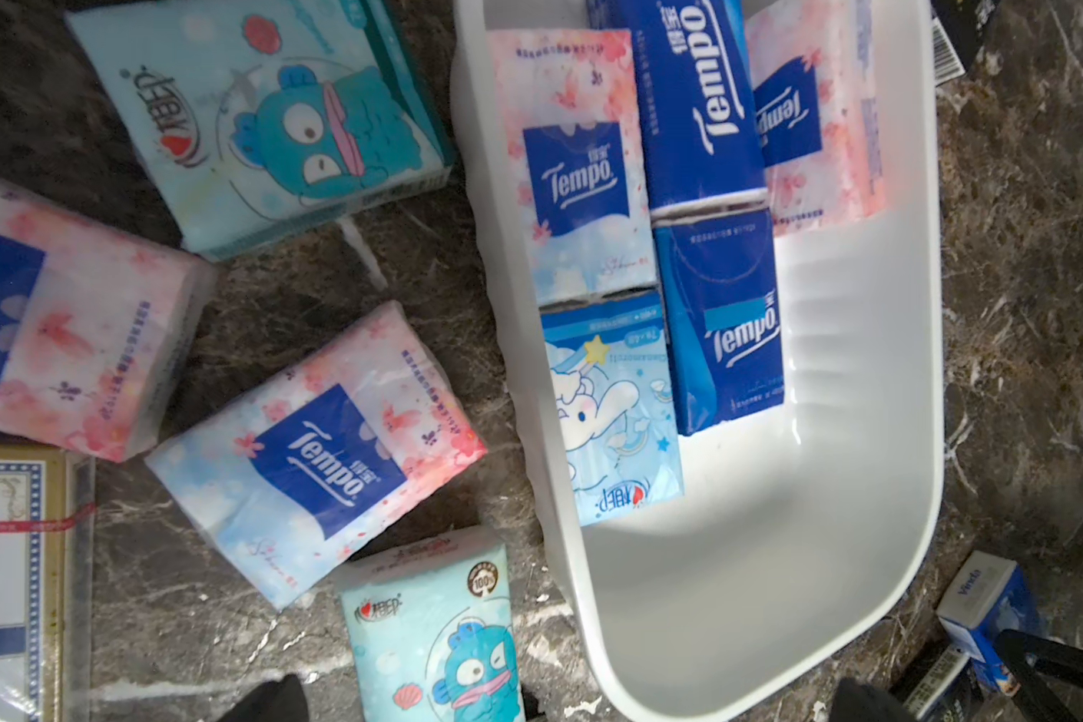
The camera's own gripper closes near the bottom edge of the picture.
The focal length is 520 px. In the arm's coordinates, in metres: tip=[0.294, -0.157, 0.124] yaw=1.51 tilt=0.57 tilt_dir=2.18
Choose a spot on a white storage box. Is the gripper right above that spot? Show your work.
White storage box: pixel (728, 584)
Where the gripper would land: (464, 551)
Gap right in the picture: about 0.121 m
Gap up in the picture: about -0.039 m
Picture right, in the arm's axes = (cos(yaw), sin(yaw)) = (cos(1.51), sin(1.51)) = (0.061, 0.998)
Picture up, in the arm's axes = (-sin(yaw), cos(yaw)) = (-0.998, 0.061)
Move = gap right * picture right + gap up * picture up = 0.121 * (0.061, 0.998) + (-0.039) * (-0.998, 0.061) = (0.046, 0.118) m
Goal = tip + move = (0.294, -0.157) + (0.046, 0.118) = (0.340, -0.039) m
Length of the move = sqrt(0.046^2 + 0.118^2) = 0.127 m
Lined up (within 0.02 m)? 0.127 >= 0.02, so no
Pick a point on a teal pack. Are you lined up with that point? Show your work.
Teal pack: pixel (263, 85)
Where the gripper would land: (464, 551)
Gap right in the picture: about -0.048 m
Gap up in the picture: about 0.122 m
Picture right, in the arm's axes = (cos(yaw), sin(yaw)) = (cos(1.51), sin(1.51)) = (0.061, 0.998)
Picture up, in the arm's axes = (-sin(yaw), cos(yaw)) = (-0.998, 0.061)
Move = gap right * picture right + gap up * picture up = -0.048 * (0.061, 0.998) + 0.122 * (-0.998, 0.061) = (-0.125, -0.040) m
Goal = tip + move = (0.294, -0.157) + (-0.125, -0.040) = (0.169, -0.197) m
Length of the move = sqrt((-0.125)^2 + (-0.040)^2) = 0.131 m
Lined up (within 0.02 m)? 0.131 >= 0.02, so no
